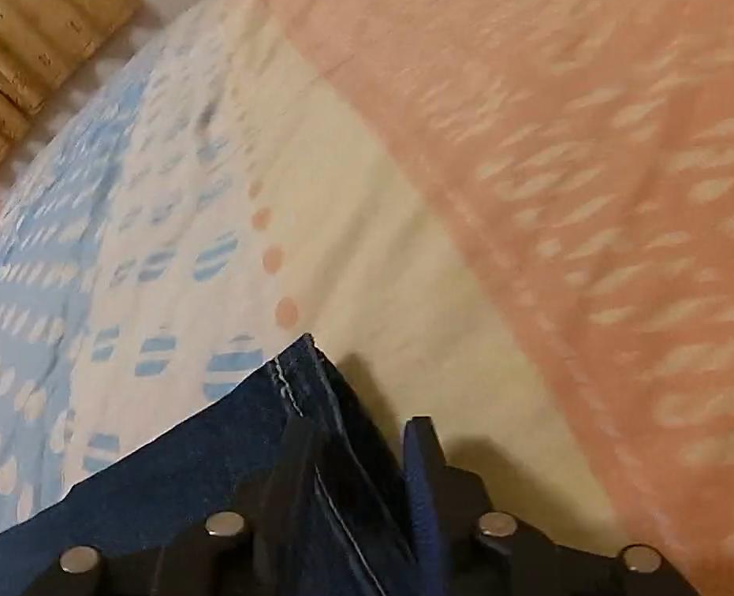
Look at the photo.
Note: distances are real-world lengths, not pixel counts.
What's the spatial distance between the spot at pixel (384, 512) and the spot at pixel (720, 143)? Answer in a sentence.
The spot at pixel (384, 512) and the spot at pixel (720, 143) are 16.3 cm apart.

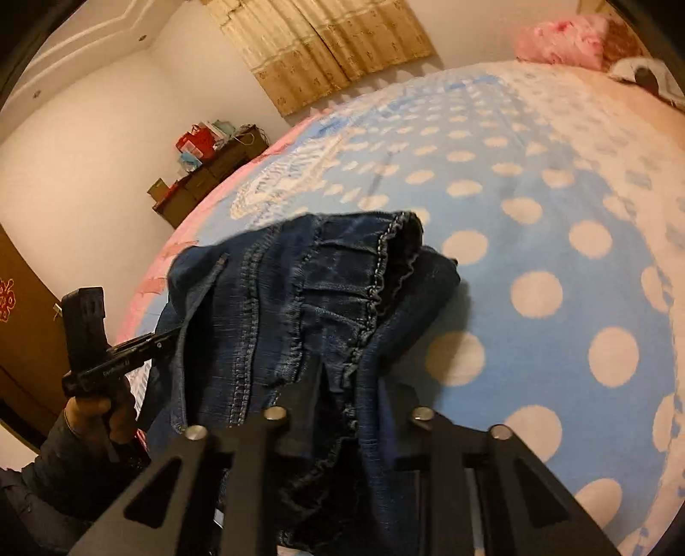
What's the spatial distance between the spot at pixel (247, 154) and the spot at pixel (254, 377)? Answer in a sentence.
The spot at pixel (247, 154) and the spot at pixel (254, 377) are 258.8 cm apart.

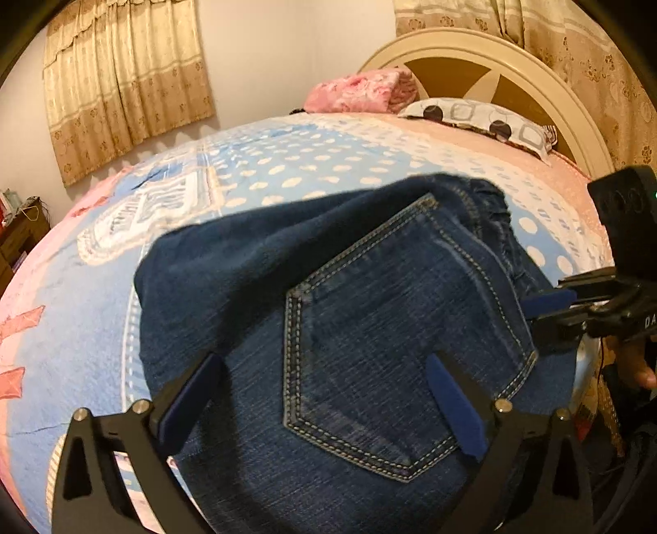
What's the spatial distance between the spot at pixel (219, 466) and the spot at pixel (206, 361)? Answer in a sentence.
The spot at pixel (219, 466) and the spot at pixel (206, 361) are 4.7 cm apart.

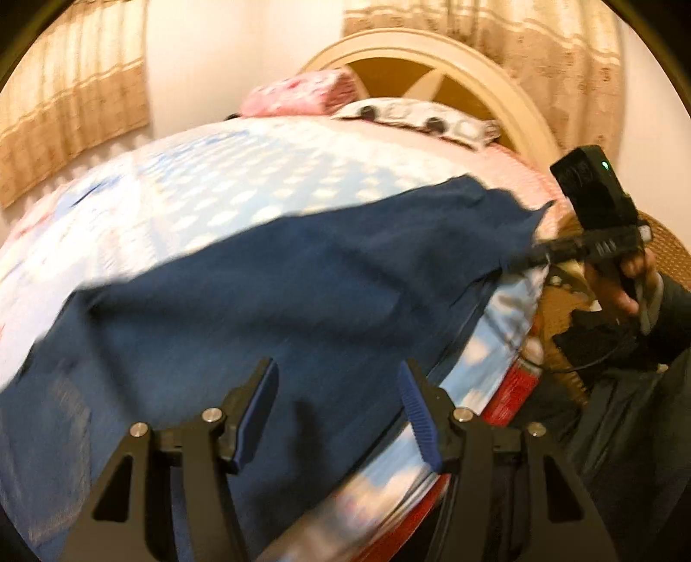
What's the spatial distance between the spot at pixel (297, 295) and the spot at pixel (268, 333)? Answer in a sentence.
The spot at pixel (297, 295) and the spot at pixel (268, 333) are 3.6 cm apart.

